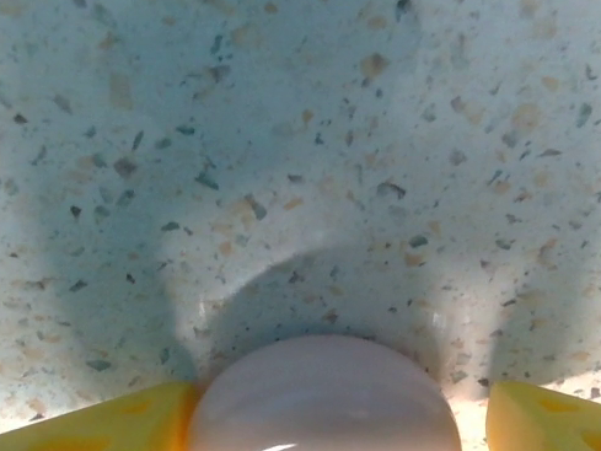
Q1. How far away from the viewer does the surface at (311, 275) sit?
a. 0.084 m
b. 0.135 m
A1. a

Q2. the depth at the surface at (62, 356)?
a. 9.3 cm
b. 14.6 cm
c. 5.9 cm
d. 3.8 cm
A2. a

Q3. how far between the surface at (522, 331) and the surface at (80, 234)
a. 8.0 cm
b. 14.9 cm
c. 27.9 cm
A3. a

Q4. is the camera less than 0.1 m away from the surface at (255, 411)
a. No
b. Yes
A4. b

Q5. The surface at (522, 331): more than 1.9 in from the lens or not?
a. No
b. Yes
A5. b

